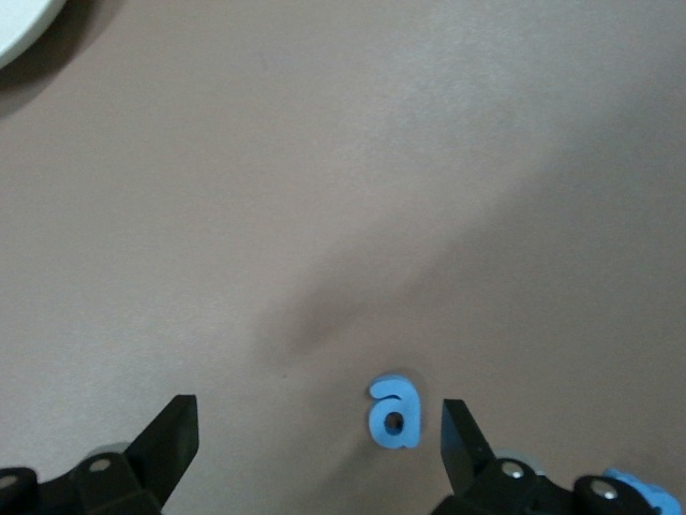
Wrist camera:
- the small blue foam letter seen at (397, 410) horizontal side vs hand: right
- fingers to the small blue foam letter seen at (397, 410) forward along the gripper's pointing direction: 0.031 metres
